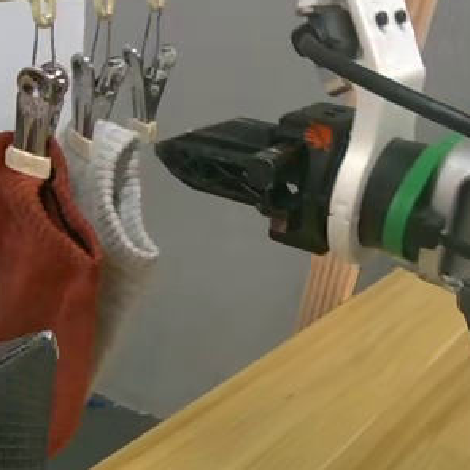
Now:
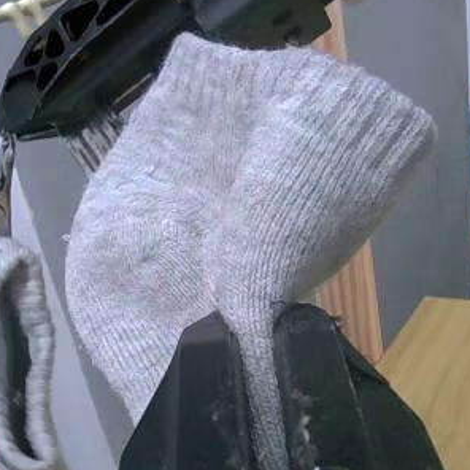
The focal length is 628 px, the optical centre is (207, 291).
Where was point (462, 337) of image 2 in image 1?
[414, 307]
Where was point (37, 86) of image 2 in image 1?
moved
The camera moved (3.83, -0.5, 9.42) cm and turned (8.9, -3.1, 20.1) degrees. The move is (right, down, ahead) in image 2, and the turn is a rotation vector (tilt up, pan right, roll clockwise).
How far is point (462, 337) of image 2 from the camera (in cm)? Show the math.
Match in image 1: (414, 307)
Lens distortion: small
Corrected for the turn = (414, 307) rotated by (-8.9, 3.1, -20.1) degrees = (463, 324)
Disparity in y = 324 - 337 = -13 px
Pixels from centre = 324 - 291 = 33 px
Depth = (focal length * move down - pixels from centre * move ahead) / disparity = (628 * (-0.5) - 33 * 9.42) / (-13) = (-314 - 310.86) / (-13) = -624.86 / (-13) = 48.1 cm
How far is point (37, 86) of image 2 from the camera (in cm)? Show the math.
Match in image 1: it moved, so can't triangulate
Estimated depth: about 18.4 cm
